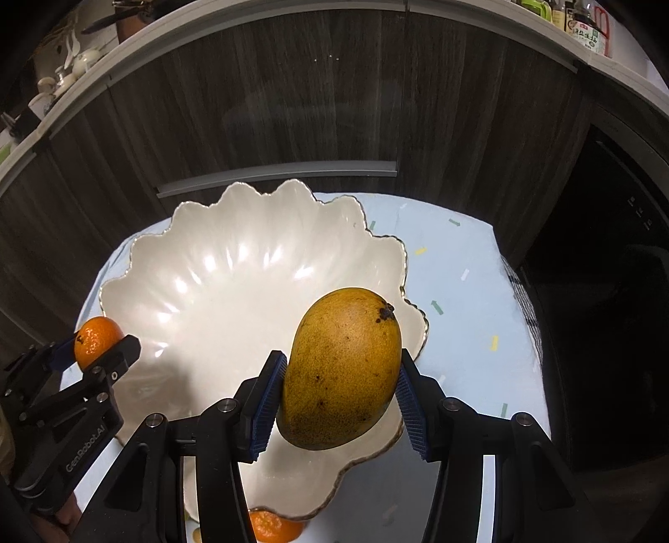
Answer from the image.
camera range to the speckled mango near column 340, row 367 (inches): 3.6
camera range to point column 157, row 107 (inches): 12.5
camera range to point column 239, row 416 (inches): 2.8
camera range to point column 533, row 226 (inches): 20.0
camera range to point column 225, row 205 (inches): 9.3
camera range to point column 271, row 107 (inches): 14.3
